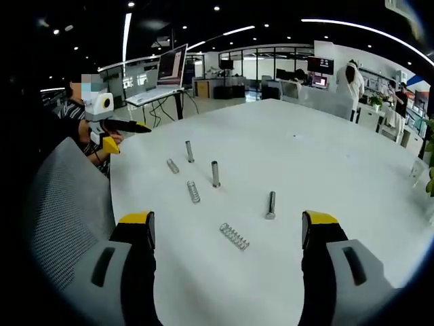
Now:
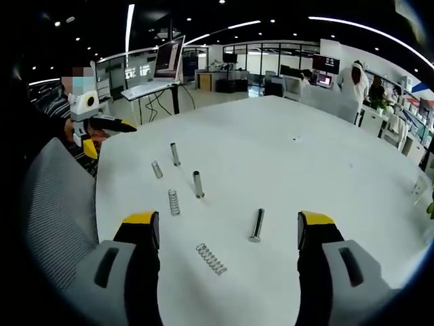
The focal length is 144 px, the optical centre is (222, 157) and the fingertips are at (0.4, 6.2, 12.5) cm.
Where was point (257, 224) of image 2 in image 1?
[271, 203]
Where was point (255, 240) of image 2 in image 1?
[270, 216]
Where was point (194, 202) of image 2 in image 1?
[211, 190]
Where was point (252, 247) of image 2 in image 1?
[268, 224]
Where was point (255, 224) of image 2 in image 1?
[269, 204]
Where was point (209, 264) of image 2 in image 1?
[232, 242]
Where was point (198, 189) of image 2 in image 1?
[215, 178]
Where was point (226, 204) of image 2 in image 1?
[241, 190]
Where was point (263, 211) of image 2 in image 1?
[274, 193]
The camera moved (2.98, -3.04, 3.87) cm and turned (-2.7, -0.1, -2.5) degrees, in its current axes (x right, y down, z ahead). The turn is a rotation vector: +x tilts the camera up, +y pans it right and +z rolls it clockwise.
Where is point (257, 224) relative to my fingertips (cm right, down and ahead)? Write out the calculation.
Same point in image 1: (271, 203)
Lens distortion: too large to triangulate
Estimated depth ≈ 21.7 cm
Right of the camera ≈ 5.9 cm
Down from the camera ≈ 11.2 cm
From the fingertips = (right, down, depth) - fingertips = (5.9, 11.2, 21.7) - (0.4, 6.2, 12.5) = (5.5, 5.0, 9.2) cm
Between the fingers? no
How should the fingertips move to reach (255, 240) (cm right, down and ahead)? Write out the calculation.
Same point in image 1: (270, 216)
Lens distortion: too large to triangulate
Estimated depth ≈ 19.6 cm
Right of the camera ≈ 5.1 cm
Down from the camera ≈ 13.1 cm
From the fingertips = (right, down, depth) - fingertips = (5.1, 13.1, 19.6) - (0.4, 6.2, 12.5) = (4.7, 6.9, 7.1) cm
Between the fingers? no
